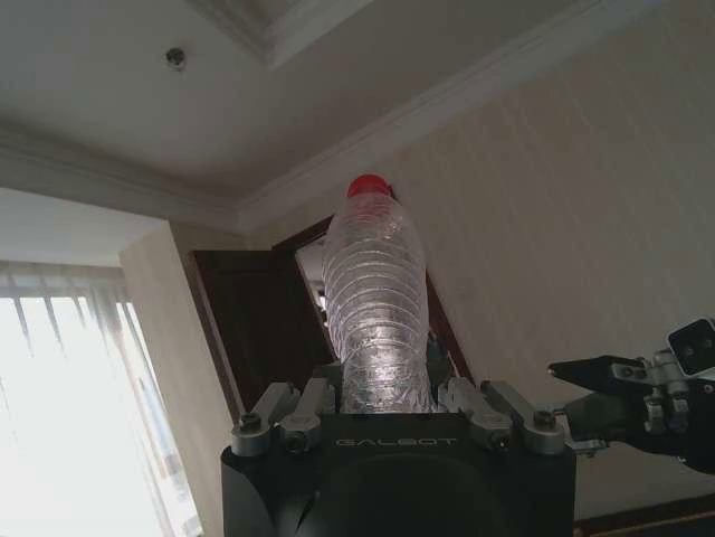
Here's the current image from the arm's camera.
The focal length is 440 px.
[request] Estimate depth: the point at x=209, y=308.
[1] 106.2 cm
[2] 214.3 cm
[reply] 2
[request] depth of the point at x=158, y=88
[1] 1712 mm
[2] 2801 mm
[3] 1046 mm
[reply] 1
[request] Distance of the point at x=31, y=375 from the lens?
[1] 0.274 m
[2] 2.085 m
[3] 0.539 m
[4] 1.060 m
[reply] 2
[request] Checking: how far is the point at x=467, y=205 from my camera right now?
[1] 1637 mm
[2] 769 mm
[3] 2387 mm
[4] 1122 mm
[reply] 3
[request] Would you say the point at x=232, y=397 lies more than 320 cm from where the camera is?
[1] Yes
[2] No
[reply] 2
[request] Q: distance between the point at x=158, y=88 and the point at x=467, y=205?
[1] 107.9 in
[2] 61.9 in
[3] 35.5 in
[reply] 2
